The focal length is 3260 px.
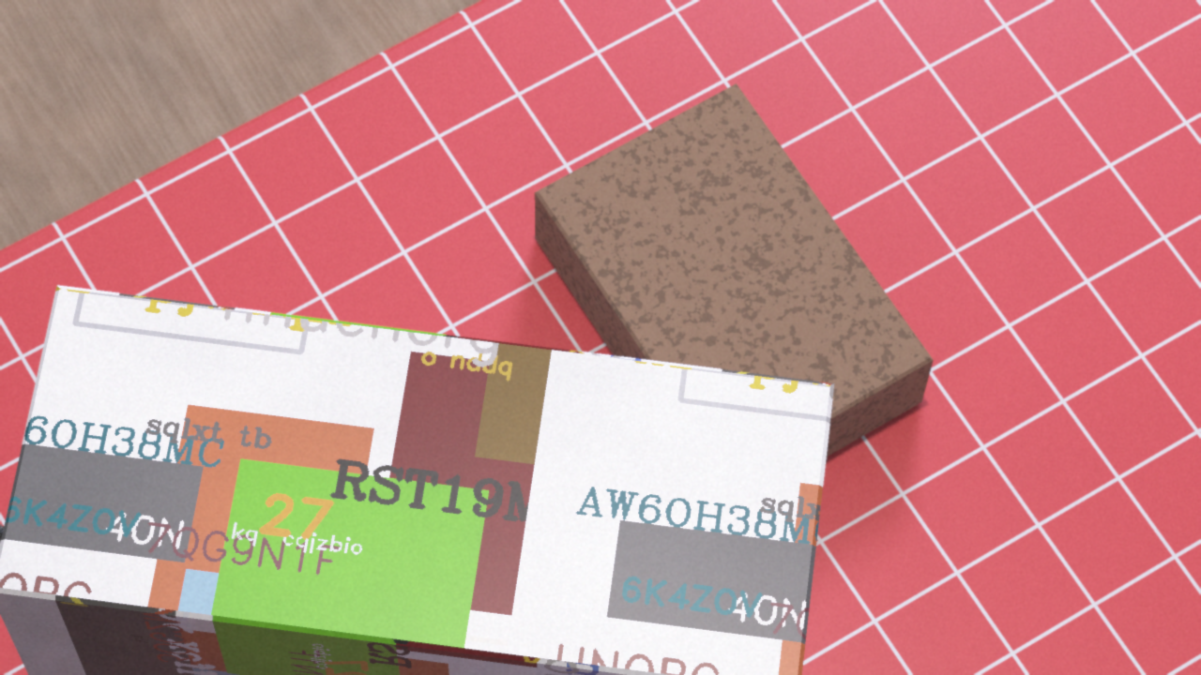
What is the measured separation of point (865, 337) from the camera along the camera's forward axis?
0.82 m

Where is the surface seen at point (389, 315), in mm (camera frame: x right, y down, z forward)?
(-55, -6, 850)

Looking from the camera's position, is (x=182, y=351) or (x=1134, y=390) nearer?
(x=182, y=351)

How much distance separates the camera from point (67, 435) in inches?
23.38

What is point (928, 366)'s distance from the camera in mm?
818

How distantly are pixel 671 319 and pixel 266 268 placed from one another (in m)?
0.11

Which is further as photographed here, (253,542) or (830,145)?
(830,145)

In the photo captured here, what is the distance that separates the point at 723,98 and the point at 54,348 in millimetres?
285

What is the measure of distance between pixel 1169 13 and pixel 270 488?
387 millimetres

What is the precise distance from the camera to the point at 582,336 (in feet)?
2.78

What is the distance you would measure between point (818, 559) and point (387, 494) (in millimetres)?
254

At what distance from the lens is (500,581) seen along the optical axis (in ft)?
1.92

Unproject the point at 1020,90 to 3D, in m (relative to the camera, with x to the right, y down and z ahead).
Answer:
(0.113, -0.067, 0.880)

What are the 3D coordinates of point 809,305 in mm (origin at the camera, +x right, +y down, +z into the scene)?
(53, -8, 821)

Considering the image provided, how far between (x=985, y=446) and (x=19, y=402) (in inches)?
9.80

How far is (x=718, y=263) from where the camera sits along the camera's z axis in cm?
82.6

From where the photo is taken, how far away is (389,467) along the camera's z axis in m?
0.59

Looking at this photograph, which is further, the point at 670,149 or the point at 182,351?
the point at 670,149

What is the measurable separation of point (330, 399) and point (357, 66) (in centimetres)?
29.6

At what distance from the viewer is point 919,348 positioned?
81.7cm

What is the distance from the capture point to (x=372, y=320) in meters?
0.85
